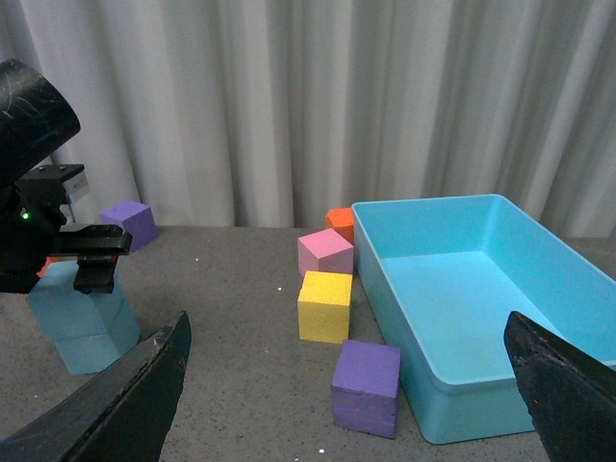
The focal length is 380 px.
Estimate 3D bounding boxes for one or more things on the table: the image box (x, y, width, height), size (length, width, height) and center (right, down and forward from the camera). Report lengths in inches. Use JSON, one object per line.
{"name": "purple cube", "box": [331, 340, 70, 99], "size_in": [2.3, 2.2, 2.4], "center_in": [2.2, 6.1, 14.4]}

